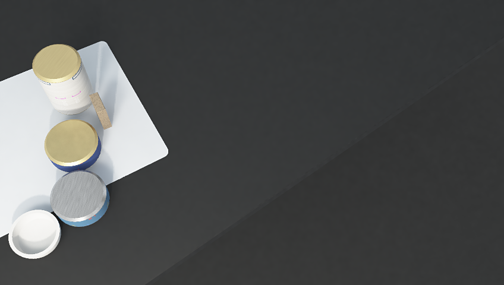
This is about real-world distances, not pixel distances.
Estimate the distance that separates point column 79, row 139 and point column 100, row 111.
approximately 6 cm
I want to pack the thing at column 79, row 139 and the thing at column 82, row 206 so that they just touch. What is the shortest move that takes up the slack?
approximately 1 cm
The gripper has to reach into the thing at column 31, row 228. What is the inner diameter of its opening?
approximately 6 cm
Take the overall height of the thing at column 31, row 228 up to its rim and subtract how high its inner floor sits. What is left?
approximately 2 cm
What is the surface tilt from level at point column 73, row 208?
approximately 0°
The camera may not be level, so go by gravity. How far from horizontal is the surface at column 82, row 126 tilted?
approximately 0°
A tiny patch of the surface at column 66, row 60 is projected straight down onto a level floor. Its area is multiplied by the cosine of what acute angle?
approximately 0°
